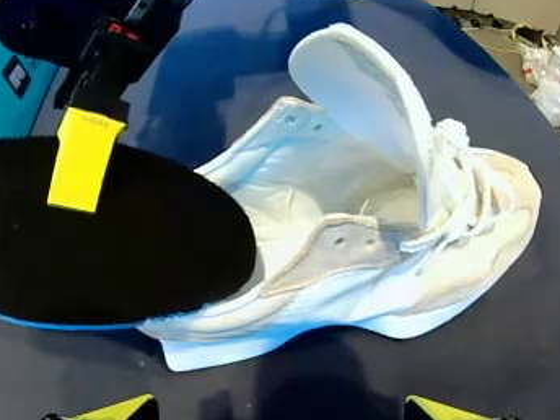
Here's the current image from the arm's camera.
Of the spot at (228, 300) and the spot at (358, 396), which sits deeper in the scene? The spot at (358, 396)
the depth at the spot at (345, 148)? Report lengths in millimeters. 180 millimeters
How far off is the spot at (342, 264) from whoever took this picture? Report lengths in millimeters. 137 millimeters
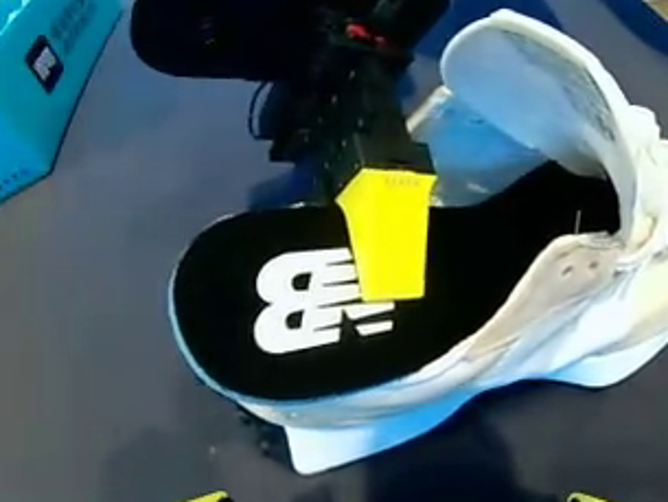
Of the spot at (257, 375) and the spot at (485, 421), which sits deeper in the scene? The spot at (485, 421)
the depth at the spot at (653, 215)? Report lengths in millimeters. 140 millimeters
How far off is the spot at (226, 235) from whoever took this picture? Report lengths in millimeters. 143 millimeters
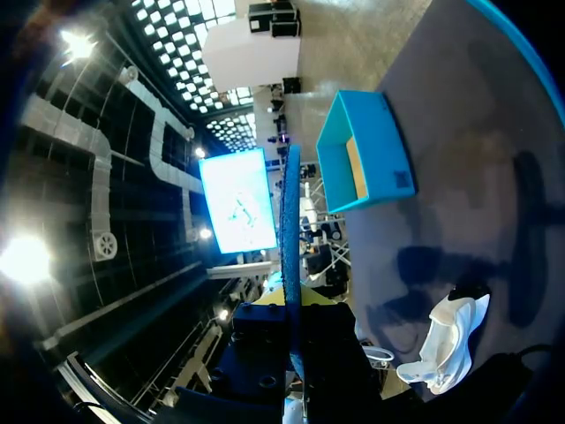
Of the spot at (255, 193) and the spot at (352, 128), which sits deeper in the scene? The spot at (255, 193)
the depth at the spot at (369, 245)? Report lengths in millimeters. 705 millimeters
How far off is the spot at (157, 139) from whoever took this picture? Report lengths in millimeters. 4104 millimeters
